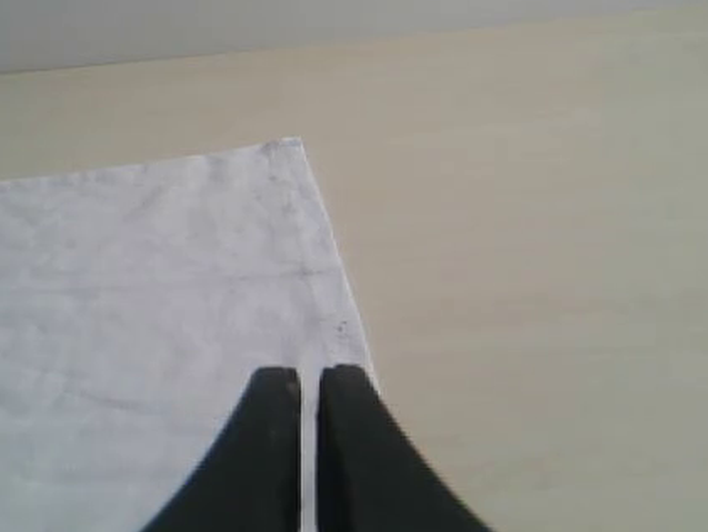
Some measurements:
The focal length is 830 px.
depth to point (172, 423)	34.8 centimeters
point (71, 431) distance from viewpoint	34.6 centimeters
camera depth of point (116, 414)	35.2 centimeters
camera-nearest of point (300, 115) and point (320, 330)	point (320, 330)
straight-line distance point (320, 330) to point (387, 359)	3.6 centimeters
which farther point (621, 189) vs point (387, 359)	point (621, 189)
